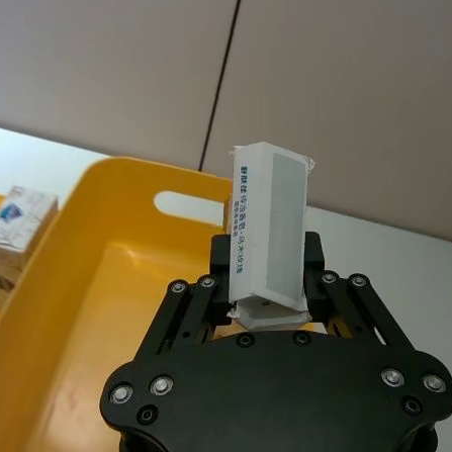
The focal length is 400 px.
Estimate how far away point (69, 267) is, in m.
0.33
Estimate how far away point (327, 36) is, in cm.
39.0
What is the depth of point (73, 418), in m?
0.31
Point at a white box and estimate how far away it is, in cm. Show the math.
Location: (269, 204)
Edges: (231, 234), (305, 236)
Apparent size = √((305 − 231)² + (236 − 234)²) = 74 px
True size ≈ 2.9 cm
Distance = focal length × true size / apparent size = 400 × 2.9 / 74 = 15.7 cm
